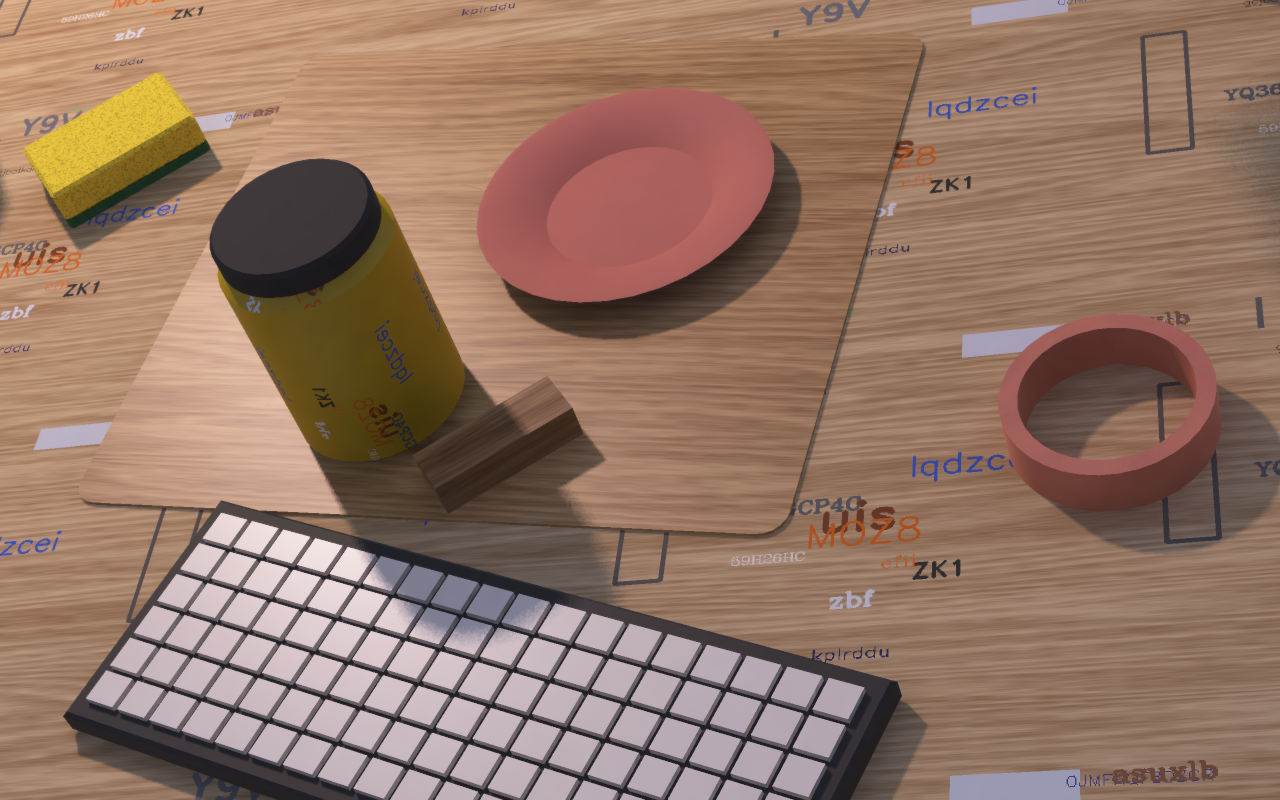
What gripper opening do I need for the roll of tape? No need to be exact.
0.09 meters

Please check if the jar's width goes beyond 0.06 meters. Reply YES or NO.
YES

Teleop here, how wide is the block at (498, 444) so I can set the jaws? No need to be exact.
0.03 meters

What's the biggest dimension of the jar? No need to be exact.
0.15 meters

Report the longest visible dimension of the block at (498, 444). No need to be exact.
0.07 meters

